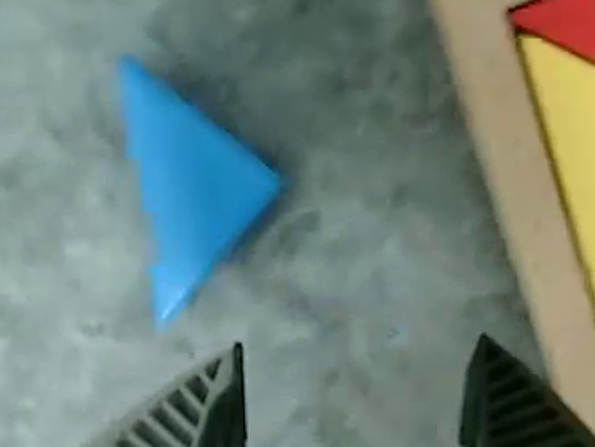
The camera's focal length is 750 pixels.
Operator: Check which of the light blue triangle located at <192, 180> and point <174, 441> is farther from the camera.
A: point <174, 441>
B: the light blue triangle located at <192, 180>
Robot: B
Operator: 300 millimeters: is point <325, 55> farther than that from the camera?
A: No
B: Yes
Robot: A
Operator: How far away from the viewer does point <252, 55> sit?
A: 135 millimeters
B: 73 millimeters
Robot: A
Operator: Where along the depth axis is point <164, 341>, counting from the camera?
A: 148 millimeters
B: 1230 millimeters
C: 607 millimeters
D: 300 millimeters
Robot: A
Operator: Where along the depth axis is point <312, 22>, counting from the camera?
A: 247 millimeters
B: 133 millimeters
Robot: B
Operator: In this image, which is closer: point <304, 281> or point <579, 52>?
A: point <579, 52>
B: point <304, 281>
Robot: A
